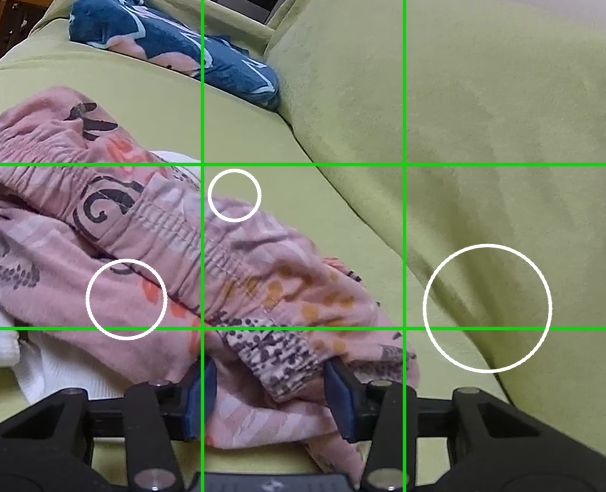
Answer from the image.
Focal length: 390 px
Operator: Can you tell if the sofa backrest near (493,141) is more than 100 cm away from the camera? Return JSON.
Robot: {"answer": false}
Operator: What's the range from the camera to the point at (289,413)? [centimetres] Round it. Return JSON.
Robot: {"answer_cm": 13}
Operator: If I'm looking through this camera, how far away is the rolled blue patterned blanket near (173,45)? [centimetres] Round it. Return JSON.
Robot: {"answer_cm": 64}
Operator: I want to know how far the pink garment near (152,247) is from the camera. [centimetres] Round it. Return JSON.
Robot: {"answer_cm": 12}
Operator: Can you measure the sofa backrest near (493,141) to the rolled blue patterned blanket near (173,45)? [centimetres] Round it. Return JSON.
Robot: {"answer_cm": 57}
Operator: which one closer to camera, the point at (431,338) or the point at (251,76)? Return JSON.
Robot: {"answer": "point at (431,338)"}
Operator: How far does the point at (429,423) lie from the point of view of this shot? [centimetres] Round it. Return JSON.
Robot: {"answer_cm": 9}
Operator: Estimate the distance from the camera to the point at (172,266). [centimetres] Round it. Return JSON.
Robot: {"answer_cm": 12}
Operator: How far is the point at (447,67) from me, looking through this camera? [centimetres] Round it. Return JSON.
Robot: {"answer_cm": 54}
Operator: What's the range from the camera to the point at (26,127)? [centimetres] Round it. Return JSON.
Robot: {"answer_cm": 13}
